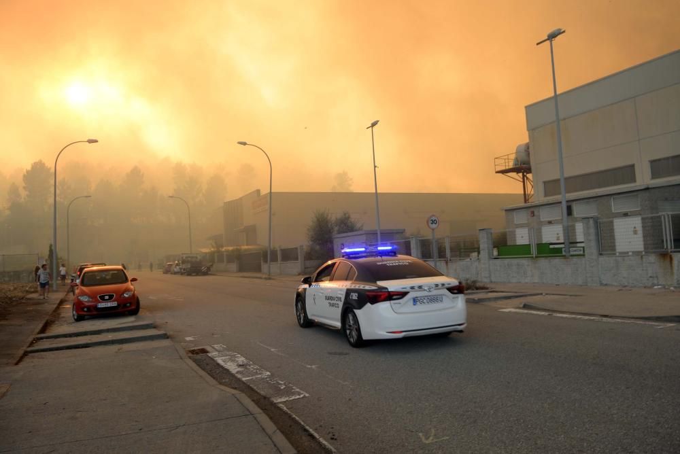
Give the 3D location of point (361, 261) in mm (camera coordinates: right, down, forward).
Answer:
(377, 605, 9258)

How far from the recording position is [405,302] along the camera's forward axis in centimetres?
809

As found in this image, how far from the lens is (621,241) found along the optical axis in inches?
705

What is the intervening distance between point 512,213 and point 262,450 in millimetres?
38688

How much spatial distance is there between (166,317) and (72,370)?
6977 mm

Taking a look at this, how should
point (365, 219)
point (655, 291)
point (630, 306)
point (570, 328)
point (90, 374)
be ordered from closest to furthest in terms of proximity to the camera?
point (90, 374), point (570, 328), point (630, 306), point (655, 291), point (365, 219)

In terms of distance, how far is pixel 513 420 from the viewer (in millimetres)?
4738

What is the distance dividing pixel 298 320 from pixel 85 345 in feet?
14.1

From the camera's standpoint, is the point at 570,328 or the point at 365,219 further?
the point at 365,219

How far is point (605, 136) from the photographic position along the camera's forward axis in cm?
3791

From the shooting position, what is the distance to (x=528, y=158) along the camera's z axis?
154 feet

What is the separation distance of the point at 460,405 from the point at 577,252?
16486mm

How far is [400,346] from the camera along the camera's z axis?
8.65m

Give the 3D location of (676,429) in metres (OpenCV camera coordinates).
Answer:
(2.75, 1.65, 4.28)

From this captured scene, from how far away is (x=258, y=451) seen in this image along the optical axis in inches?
161

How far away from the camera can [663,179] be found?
112 feet

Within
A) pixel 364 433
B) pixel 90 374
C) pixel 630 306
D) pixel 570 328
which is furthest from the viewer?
pixel 630 306

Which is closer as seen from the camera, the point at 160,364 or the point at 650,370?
the point at 650,370

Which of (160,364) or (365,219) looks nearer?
(160,364)

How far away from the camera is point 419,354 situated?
7.93m

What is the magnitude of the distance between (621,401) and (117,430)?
15.8 ft

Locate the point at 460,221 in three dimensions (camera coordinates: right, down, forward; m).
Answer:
(18.05, -0.76, 78.56)

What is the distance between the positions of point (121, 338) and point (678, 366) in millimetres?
9695
